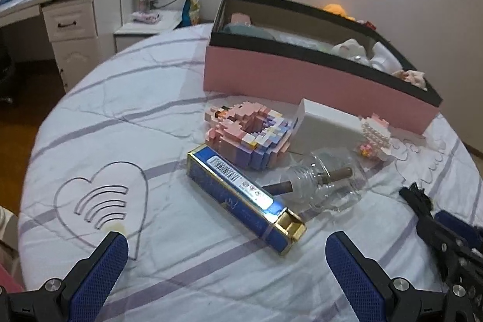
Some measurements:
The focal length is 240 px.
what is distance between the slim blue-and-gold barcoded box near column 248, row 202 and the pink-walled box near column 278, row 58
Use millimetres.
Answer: ~130 mm
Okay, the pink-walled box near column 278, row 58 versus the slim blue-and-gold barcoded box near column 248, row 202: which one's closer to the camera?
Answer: It looks like the slim blue-and-gold barcoded box is nearer.
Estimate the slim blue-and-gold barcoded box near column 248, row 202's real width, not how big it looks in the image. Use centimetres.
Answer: That'd be about 2.1 cm.
